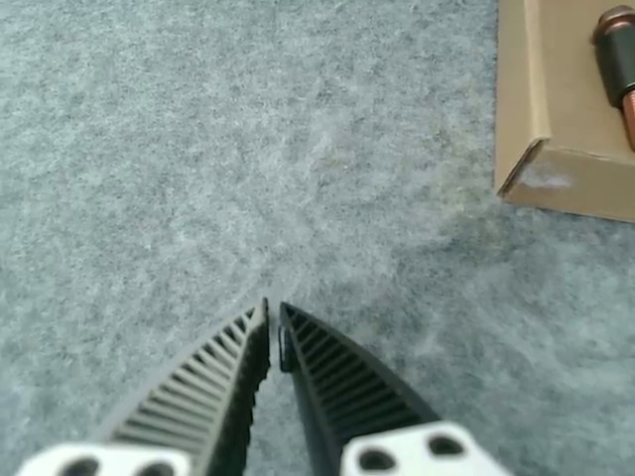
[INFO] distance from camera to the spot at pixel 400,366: 15.7 centimeters.
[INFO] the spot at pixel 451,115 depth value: 20.1 centimeters.
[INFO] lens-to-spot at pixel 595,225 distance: 17.6 centimeters.
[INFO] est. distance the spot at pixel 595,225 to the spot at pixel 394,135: 8.8 centimeters.
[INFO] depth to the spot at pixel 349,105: 20.7 centimeters.
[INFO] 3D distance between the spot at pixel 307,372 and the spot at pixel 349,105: 14.2 centimeters.
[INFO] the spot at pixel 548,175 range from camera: 16.3 centimeters.
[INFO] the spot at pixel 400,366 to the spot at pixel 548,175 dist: 8.7 centimeters.
